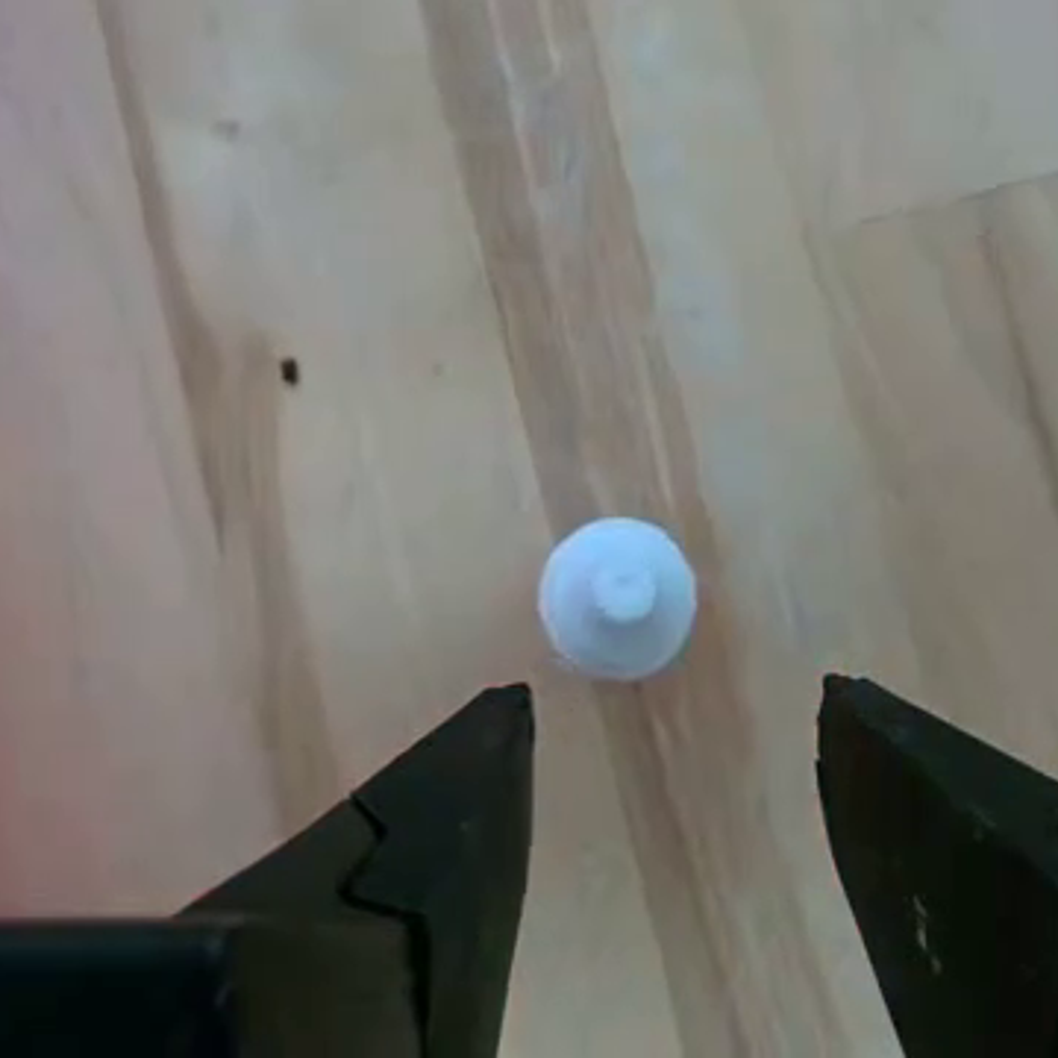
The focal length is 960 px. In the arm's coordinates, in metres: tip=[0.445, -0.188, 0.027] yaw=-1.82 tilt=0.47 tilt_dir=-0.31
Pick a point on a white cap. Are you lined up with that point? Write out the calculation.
White cap: pixel (618, 598)
Spot straight below the gripper: (645, 693)
Error right in the picture ≈ -0.004 m
Error up in the picture ≈ 0.013 m
Picture right, in the arm's axes = (cos(yaw), sin(yaw)) = (cos(-1.82), sin(-1.82)) = (-0.247, -0.969)
Picture up, in the arm's axes = (-sin(yaw), cos(yaw)) = (0.969, -0.247)
Move = error right × picture right + error up × picture up = -0.004 × (-0.247, -0.969) + 0.013 × (0.969, -0.247) = (0.014, 0.001) m
New position = tip + move = (0.445, -0.188) + (0.014, 0.001) = (0.459, -0.187) m
Distance to move = √(0.014² + 0.001²) = 0.014 m
Lined up (within 0.02 m)? 0.014 < 0.02, so yes
